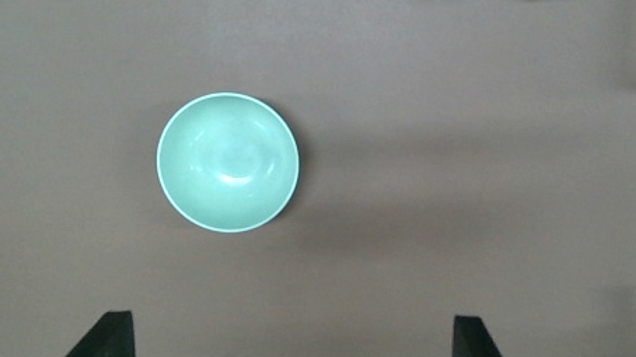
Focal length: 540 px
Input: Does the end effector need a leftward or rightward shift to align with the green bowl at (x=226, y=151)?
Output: Left
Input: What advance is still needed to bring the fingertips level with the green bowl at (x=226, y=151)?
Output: ~404 millimetres
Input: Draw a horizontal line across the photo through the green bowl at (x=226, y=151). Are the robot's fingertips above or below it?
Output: Below
